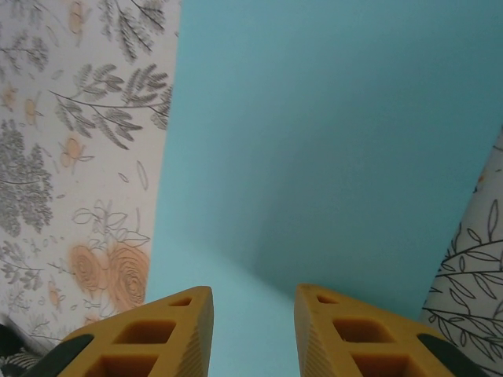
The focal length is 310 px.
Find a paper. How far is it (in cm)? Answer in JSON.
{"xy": [330, 142], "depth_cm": 8.9}
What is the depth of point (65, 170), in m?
0.169
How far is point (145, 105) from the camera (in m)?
0.128
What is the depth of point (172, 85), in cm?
11.8
